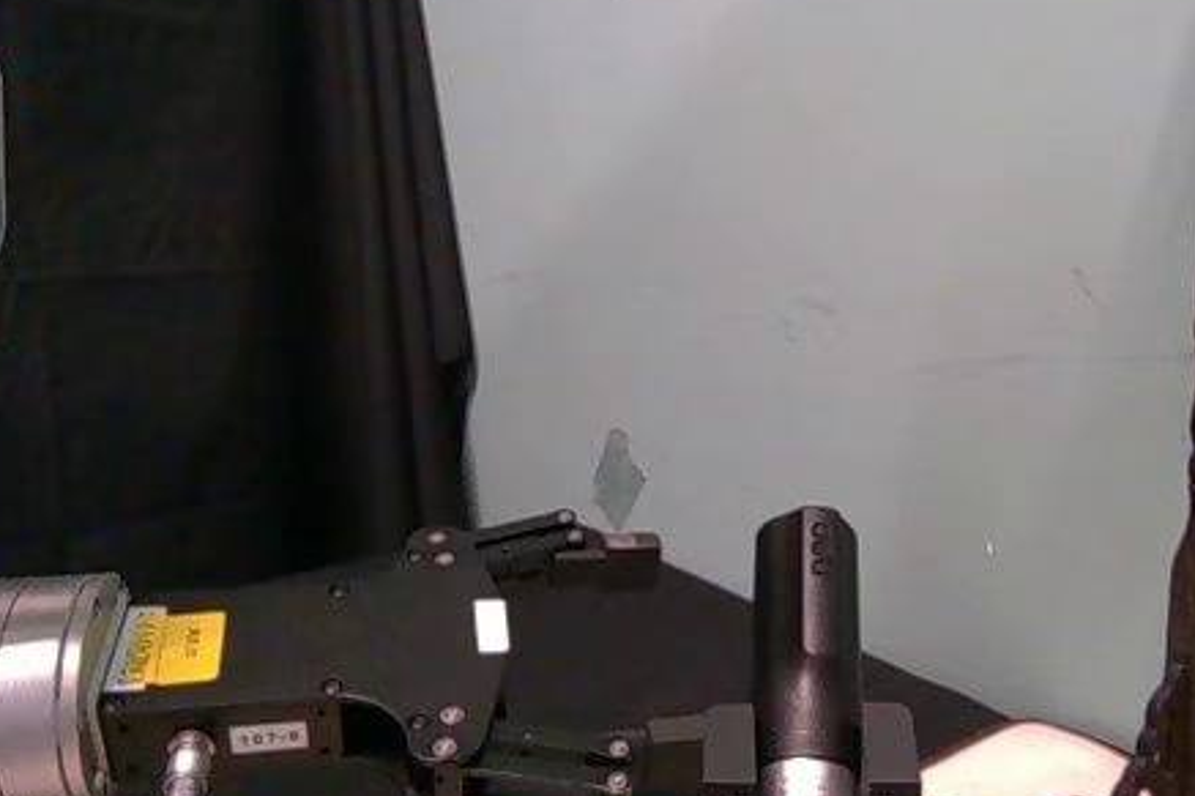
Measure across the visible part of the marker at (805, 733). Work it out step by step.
Actual size ≈ 1.5 cm
Edge pixels: (756, 733), (860, 733)
Apparent size = 860 - 756 = 104 px
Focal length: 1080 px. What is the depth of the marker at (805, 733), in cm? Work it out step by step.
Depth = focal length · actual size / apparent size = 1080 · 1.5 / 104 = 15.6 cm
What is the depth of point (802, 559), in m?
0.171
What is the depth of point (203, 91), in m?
0.813
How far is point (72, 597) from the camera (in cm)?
26.2
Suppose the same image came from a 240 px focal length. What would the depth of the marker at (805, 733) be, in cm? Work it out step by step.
Depth = focal length · actual size / apparent size = 240 · 1.5 / 104 = 3.5 cm
